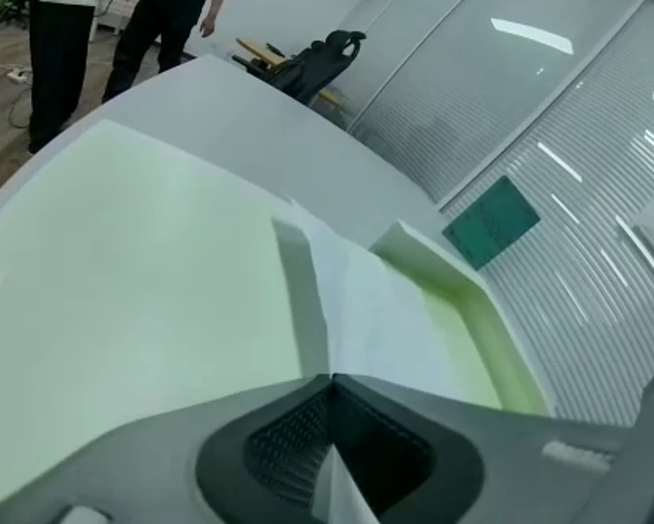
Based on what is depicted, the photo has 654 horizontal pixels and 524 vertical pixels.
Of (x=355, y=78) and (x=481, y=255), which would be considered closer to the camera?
(x=481, y=255)

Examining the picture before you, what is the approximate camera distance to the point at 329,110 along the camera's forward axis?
218.3 centimetres

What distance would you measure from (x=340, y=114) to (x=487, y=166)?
5.227 feet

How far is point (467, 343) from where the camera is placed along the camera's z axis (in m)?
0.289

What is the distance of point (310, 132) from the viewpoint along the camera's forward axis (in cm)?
53.9

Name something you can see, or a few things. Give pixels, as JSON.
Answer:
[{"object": "paper", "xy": [362, 318]}]

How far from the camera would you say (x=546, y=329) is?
0.575 meters

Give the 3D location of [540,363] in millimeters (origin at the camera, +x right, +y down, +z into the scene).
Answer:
(672, 326, 556)

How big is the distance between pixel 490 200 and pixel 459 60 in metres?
1.114

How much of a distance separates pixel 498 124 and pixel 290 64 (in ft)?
3.569

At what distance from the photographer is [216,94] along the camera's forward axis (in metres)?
0.376

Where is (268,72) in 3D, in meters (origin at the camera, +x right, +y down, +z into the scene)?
(-0.349, -1.098, 1.141)

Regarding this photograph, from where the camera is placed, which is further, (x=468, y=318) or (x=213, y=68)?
(x=213, y=68)

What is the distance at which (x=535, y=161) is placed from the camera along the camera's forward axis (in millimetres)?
673

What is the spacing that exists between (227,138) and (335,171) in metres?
0.227

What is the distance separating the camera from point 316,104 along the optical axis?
2.457m

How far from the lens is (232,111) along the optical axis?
1.195 ft

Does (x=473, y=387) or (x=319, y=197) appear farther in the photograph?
(x=319, y=197)
